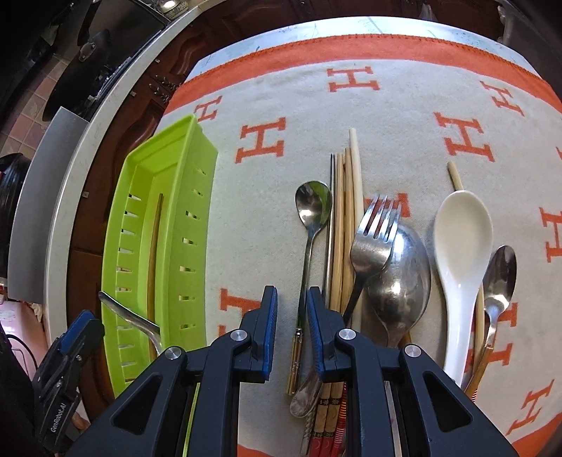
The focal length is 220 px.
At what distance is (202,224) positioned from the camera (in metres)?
0.162

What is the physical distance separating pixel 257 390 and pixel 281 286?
8.2cm

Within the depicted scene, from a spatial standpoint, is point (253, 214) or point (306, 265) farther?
point (253, 214)

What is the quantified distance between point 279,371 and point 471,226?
15.3 centimetres

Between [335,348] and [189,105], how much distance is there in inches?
12.72

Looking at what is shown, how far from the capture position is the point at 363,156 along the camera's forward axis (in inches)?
5.45

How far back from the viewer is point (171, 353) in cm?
6.4

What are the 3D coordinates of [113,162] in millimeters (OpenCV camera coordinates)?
(-339, -150, 287)

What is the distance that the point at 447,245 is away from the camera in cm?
10.0

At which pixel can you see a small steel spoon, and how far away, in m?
(313, 204), 0.138 m

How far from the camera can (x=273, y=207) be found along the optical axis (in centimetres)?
15.3

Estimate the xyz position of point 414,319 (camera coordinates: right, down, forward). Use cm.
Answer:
(6.7, 4.3, 9.8)

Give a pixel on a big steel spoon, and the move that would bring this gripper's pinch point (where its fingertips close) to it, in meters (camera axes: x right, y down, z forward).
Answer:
[404, 274], offset (0.061, -0.018, -0.024)

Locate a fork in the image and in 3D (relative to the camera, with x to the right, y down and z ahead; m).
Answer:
(372,243), at (0.044, 0.001, 0.111)

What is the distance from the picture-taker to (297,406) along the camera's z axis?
4.46 inches

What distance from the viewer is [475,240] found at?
0.303 feet

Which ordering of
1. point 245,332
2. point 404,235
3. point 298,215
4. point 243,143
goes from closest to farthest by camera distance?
1. point 245,332
2. point 404,235
3. point 298,215
4. point 243,143

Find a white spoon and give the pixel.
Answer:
(462,239)

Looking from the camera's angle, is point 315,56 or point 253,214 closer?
point 253,214

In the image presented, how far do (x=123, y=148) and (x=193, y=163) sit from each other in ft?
1.071

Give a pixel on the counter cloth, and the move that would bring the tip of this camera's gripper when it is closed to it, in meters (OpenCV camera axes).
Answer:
(288, 102), offset (-0.003, -0.167, 0.043)

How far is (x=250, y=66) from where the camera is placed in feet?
0.697
